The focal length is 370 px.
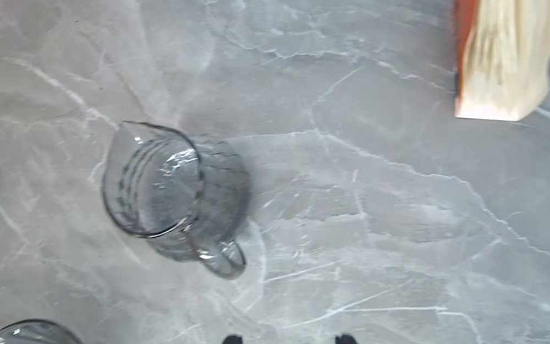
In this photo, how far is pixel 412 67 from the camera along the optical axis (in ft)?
1.154

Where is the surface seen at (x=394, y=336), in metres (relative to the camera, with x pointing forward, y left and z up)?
(0.314, -0.101, -0.128)

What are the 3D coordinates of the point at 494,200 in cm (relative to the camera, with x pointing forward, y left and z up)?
(31.7, -19.5, -2.3)

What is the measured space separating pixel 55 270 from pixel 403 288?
327 millimetres

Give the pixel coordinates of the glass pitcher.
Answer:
(174,190)

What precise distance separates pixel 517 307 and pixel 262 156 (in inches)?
9.87

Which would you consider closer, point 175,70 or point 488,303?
point 488,303

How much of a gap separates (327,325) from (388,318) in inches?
2.04

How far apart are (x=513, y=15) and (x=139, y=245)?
365 millimetres

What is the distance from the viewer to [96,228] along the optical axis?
378mm

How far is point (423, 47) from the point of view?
0.353 m

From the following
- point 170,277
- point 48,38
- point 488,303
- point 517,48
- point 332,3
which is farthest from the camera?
point 48,38

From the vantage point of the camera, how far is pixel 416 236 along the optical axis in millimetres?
324

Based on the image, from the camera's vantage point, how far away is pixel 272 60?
37.8 cm

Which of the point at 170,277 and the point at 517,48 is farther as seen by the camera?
the point at 170,277

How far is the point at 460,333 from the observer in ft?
1.001

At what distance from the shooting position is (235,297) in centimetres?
34.2

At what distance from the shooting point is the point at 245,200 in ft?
1.171
